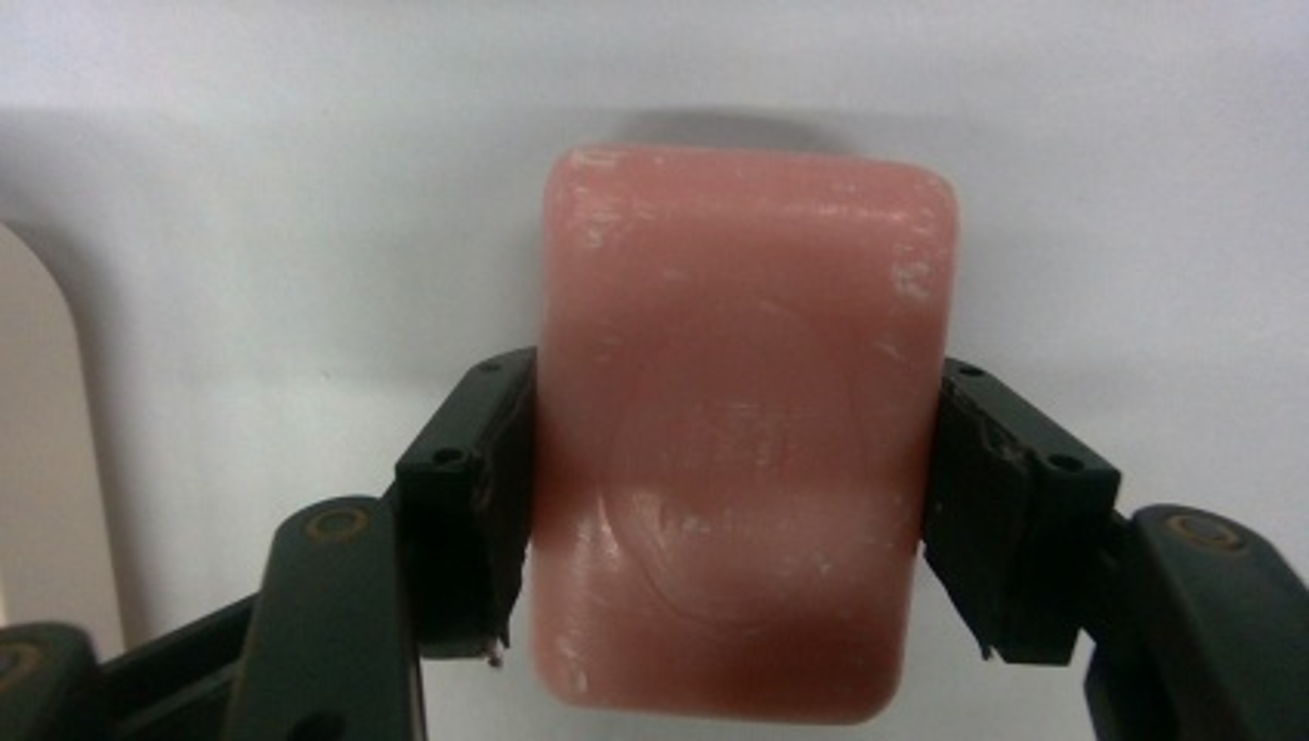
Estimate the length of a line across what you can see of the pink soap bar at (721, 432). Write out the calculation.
Actual span ≈ 4.4 cm
Edges: (538, 420), (926, 446)
Span in the image = sqrt((926 - 538)^2 + (446 - 420)^2) = 389 px
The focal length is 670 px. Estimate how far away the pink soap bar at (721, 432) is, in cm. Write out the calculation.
Depth = focal length * actual span / span in the image = 670 * 4.4 / 389 = 7.6 cm
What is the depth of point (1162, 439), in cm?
11.9
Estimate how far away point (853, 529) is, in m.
0.076
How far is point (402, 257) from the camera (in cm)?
10.9
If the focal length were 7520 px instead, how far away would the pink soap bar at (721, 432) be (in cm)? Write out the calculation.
Depth = focal length * actual span / span in the image = 7520 * 4.4 / 389 = 85.1 cm
